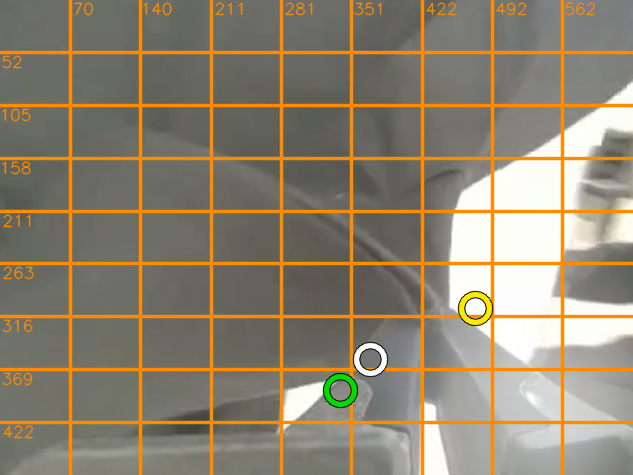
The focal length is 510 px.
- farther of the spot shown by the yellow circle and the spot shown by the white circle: the spot shown by the yellow circle
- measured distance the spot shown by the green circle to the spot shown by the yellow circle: 0.293 m
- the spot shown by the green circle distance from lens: 0.069 m
